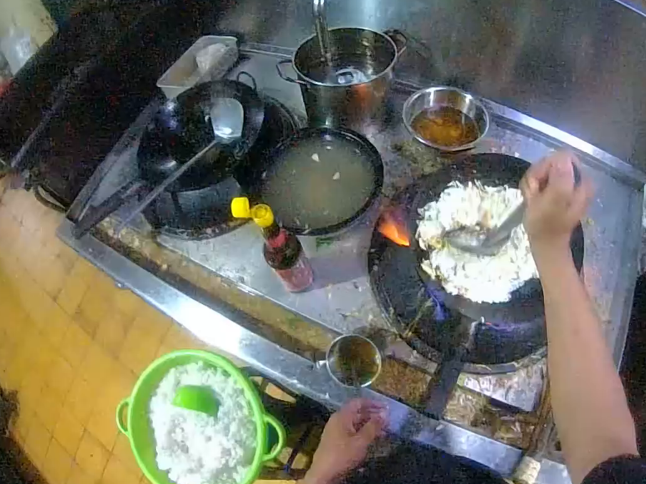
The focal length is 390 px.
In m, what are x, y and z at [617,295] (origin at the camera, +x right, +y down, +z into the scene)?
(0.663, 0.108, 0.683)

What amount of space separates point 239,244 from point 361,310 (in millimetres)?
314

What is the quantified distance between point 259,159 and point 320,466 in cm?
69.7

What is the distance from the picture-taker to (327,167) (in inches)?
33.40

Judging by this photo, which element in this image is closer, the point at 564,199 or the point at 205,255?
the point at 564,199

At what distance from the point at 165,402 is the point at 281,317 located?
0.354 metres

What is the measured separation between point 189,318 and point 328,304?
1.045 ft

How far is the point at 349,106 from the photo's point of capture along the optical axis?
93.5cm

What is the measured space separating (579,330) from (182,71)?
1235 millimetres

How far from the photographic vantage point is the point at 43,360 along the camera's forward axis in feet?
5.289

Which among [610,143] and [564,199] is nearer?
[564,199]

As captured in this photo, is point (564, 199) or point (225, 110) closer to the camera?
point (564, 199)

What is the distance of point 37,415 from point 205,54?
192.0 centimetres

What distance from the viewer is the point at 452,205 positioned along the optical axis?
2.513 feet

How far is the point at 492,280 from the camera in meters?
0.719

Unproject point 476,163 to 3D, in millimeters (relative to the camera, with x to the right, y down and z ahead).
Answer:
(345, -186, 820)

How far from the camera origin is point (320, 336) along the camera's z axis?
2.653ft

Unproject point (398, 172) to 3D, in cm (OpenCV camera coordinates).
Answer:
(18.4, -17.2, 92.9)

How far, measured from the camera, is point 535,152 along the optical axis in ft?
2.896

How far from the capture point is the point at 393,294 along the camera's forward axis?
2.484 feet

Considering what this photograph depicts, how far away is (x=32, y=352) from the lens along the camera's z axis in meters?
1.664
